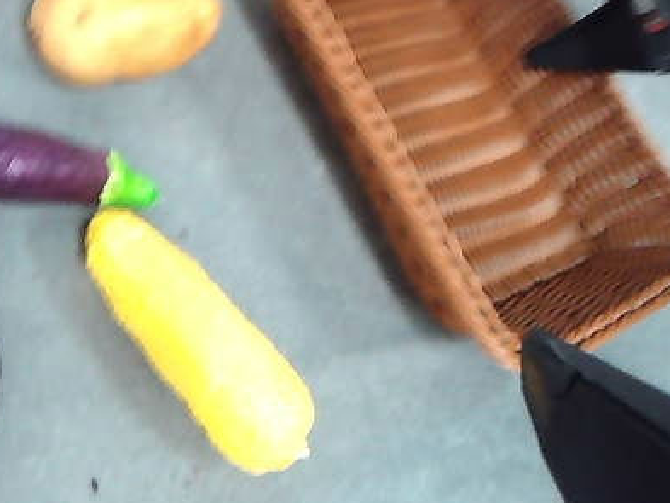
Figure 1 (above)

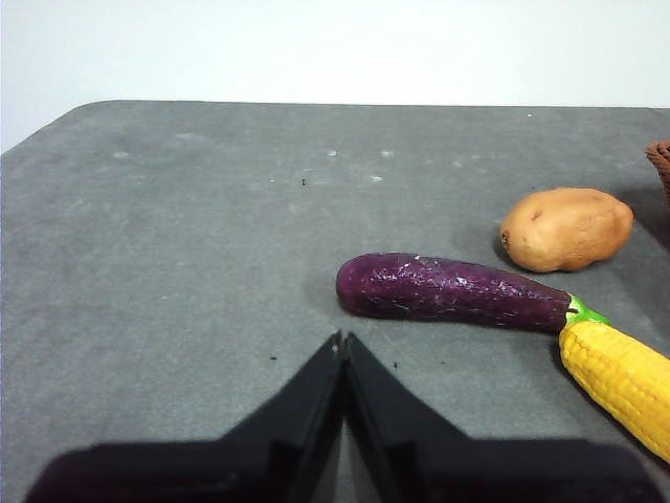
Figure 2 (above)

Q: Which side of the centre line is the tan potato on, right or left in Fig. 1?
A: left
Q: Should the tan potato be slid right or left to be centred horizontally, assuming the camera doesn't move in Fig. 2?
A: left
